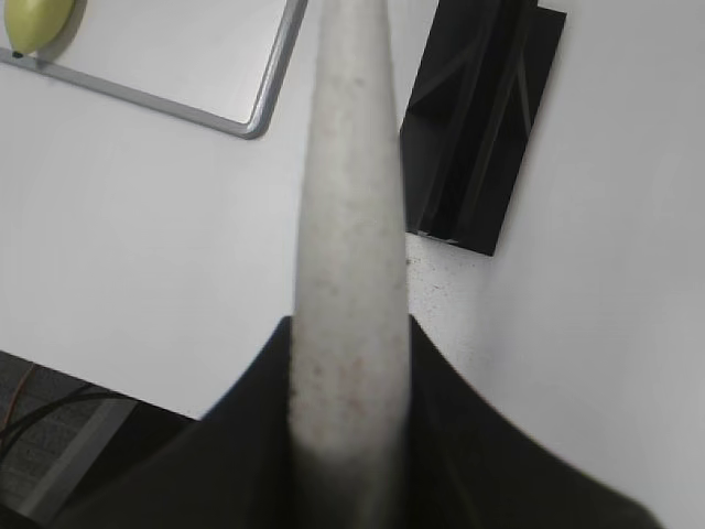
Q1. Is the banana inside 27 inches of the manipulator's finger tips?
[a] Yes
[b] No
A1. a

